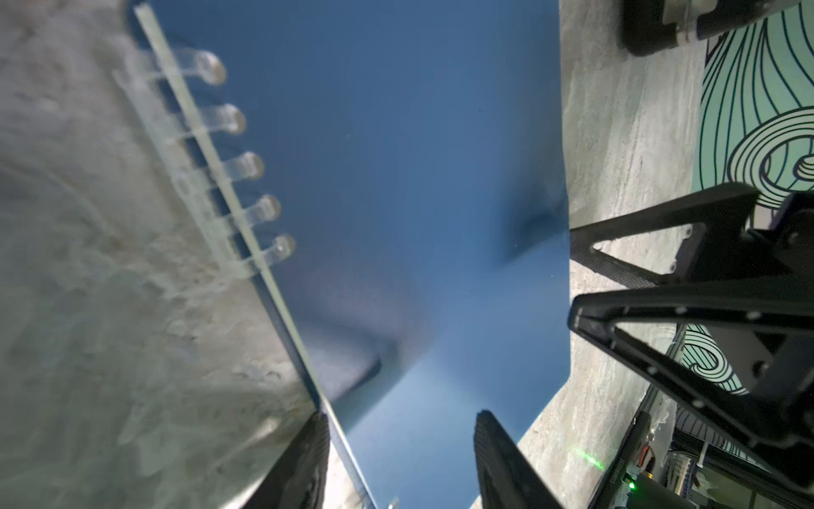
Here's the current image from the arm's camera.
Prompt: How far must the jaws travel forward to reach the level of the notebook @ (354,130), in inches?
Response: 1.2 inches

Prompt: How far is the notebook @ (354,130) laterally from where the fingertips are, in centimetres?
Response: Left 1.4 centimetres

